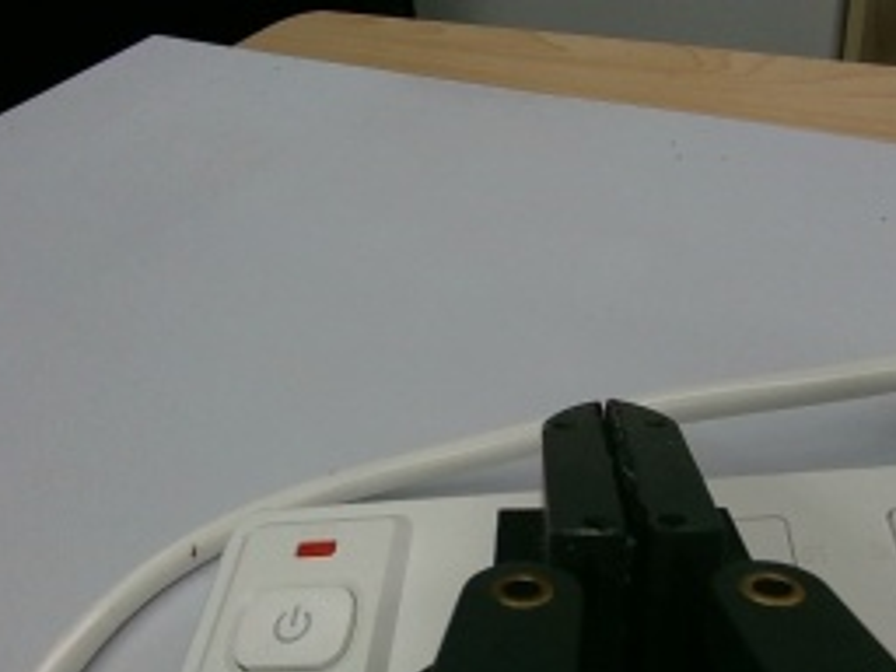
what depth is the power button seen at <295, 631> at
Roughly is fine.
approx. 11 centimeters
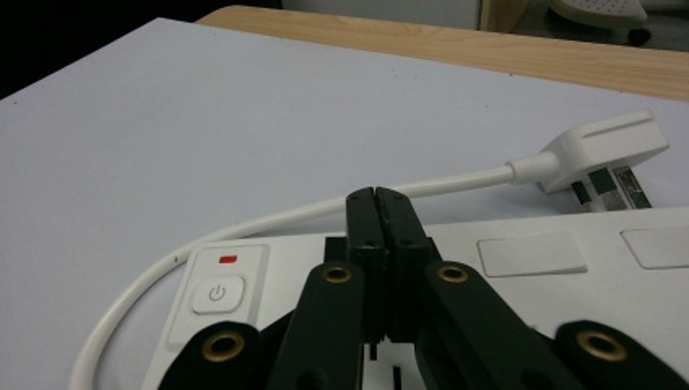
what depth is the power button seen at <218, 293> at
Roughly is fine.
approx. 12 centimeters
